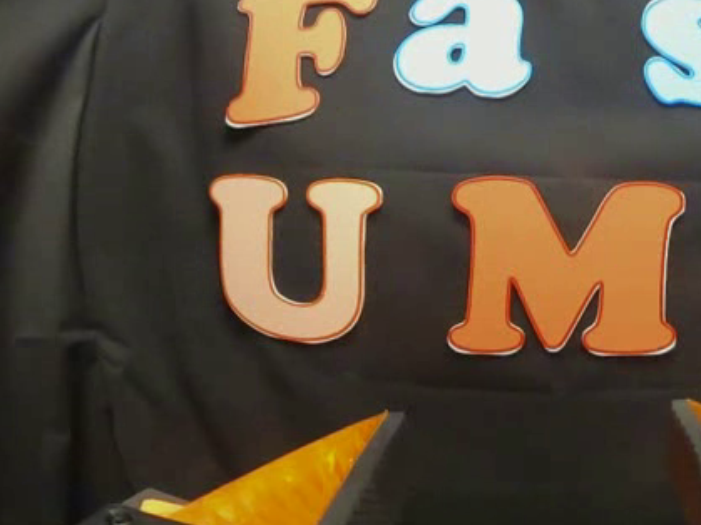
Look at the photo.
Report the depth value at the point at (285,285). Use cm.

around 97 centimeters

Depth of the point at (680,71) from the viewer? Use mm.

around 742 millimeters

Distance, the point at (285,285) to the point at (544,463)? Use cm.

around 57 centimeters

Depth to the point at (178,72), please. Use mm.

around 1045 millimeters

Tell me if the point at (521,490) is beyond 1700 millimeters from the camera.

no

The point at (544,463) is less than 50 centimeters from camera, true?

no

